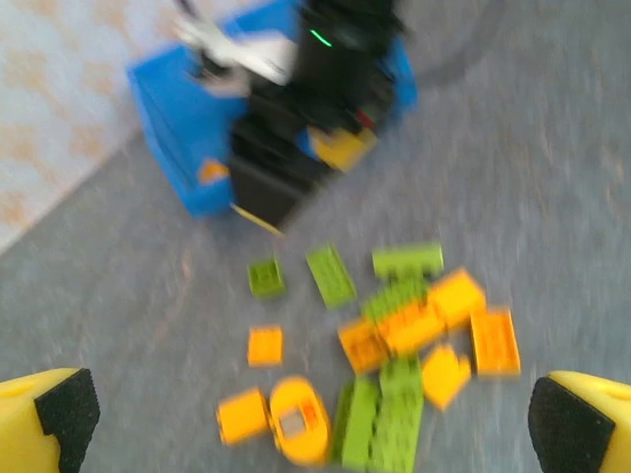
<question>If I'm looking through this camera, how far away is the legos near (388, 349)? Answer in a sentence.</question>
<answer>The legos near (388, 349) is at a depth of 38.3 centimeters.</answer>
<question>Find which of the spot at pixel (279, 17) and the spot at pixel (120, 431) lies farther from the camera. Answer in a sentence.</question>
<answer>Comparing the spot at pixel (120, 431) and the spot at pixel (279, 17), the more distant object is the spot at pixel (279, 17).</answer>
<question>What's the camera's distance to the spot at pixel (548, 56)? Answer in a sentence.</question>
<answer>The z-distance from the camera to the spot at pixel (548, 56) is 57.8 centimeters.</answer>
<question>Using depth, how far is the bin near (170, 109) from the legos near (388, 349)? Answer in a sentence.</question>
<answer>In the real scene, the bin near (170, 109) and the legos near (388, 349) are separated by 47.3 centimeters, point to point.</answer>
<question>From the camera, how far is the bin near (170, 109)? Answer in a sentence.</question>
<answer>As far as I can tell, the bin near (170, 109) is 64.8 centimeters from the camera.</answer>
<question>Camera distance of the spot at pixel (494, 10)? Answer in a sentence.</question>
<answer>The depth of the spot at pixel (494, 10) is 66.2 centimeters.</answer>
